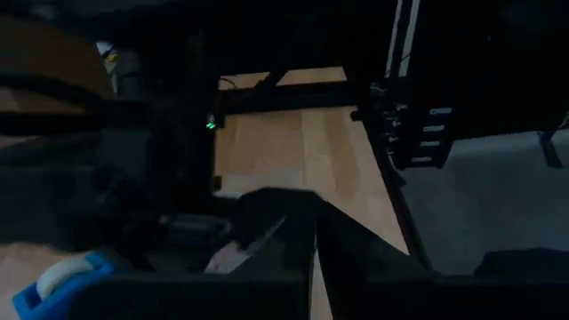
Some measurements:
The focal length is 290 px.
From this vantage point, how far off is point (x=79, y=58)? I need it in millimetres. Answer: Depth: 491 mm.
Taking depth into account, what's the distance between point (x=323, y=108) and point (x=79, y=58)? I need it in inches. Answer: Somewhere around 18.0 in.
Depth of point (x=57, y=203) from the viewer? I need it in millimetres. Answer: That's 100 mm.
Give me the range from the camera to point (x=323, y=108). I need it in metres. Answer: Close to 0.618 m.
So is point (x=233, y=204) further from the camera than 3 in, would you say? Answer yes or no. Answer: yes
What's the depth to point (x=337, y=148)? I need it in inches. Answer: The depth is 20.5 in.
